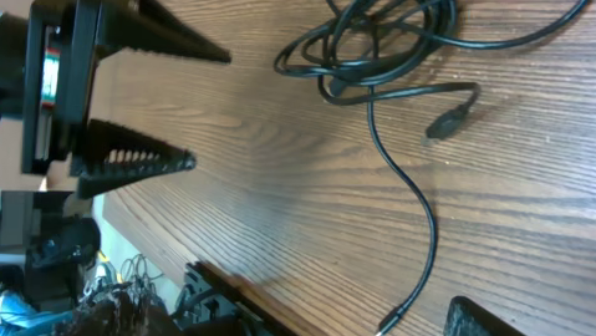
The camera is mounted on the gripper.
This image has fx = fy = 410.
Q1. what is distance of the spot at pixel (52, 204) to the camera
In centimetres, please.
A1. 343.1 centimetres

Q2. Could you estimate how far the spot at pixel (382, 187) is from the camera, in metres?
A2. 0.346 metres

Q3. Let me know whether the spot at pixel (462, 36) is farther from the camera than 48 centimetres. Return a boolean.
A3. false

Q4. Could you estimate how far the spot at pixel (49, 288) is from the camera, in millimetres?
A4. 3296 millimetres

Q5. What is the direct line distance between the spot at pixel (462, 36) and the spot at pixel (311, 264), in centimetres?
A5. 24.6 centimetres

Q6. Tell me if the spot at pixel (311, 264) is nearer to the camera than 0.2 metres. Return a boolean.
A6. false

